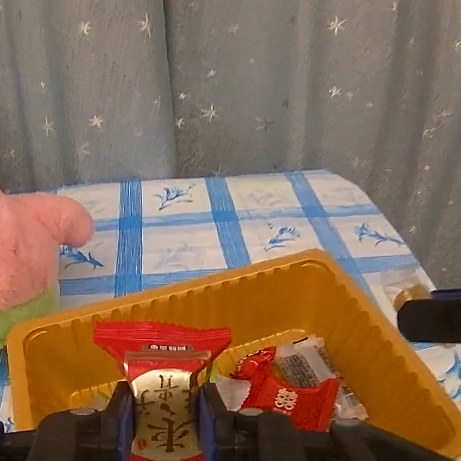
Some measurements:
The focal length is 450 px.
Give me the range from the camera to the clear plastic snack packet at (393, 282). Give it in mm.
about 434 millimeters
